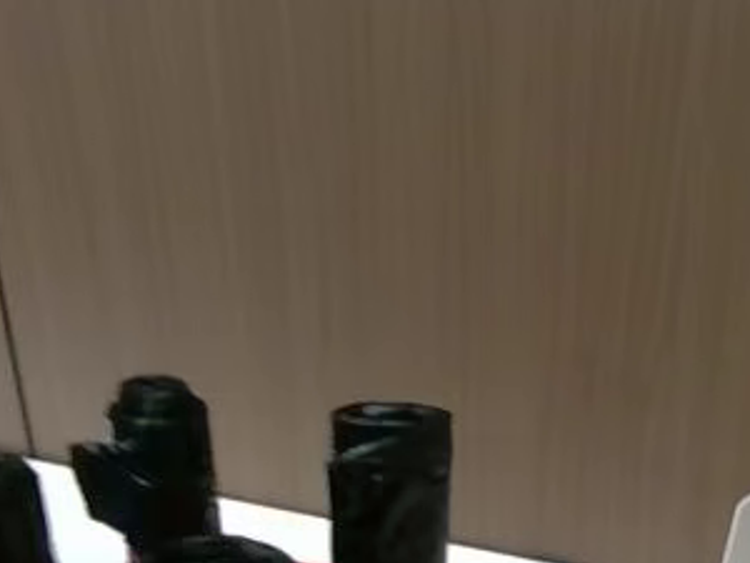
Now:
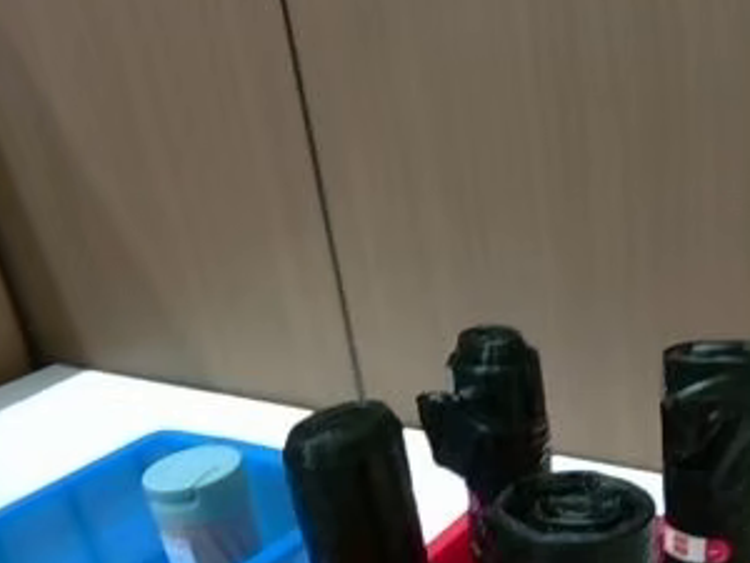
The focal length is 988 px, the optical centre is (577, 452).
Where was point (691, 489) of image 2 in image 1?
[357, 548]
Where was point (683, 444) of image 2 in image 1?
[348, 505]
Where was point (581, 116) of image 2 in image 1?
[275, 162]
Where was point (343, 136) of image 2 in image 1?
[13, 154]
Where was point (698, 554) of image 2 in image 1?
out of view
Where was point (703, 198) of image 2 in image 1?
[396, 255]
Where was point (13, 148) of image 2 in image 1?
out of view
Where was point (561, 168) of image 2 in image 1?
[253, 212]
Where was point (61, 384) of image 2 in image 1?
out of view
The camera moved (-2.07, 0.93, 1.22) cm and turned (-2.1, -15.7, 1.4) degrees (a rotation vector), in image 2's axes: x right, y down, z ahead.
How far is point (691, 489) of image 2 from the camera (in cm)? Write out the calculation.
Same point in image 1: (357, 548)
Lens distortion: small
Corrected for the turn = (357, 548) rotated by (2.1, 15.7, -1.4) degrees = (633, 512)
Parallax in x = 633 - 691 = -58 px
Pixels from centre = 633 - 577 = 56 px
Depth = (focal length * move right - pixels from centre * move ahead) / parallax = (988 * (-2.07) - 56 * 1.22) / (-58) = (-2045.16 - 68.32) / (-58) = -2113.48 / (-58) = 36.4 cm
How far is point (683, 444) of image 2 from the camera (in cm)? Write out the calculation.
Same point in image 1: (348, 505)
Lens distortion: small
Corrected for the turn = (348, 505) rotated by (2.1, 15.7, -1.4) degrees = (624, 470)
Parallax in x = 624 - 683 = -59 px
Pixels from centre = 624 - 577 = 47 px
Depth = (focal length * move right - pixels from centre * move ahead) / parallax = (988 * (-2.07) - 47 * 1.22) / (-59) = (-2045.16 - 57.34) / (-59) = -2102.5 / (-59) = 35.6 cm
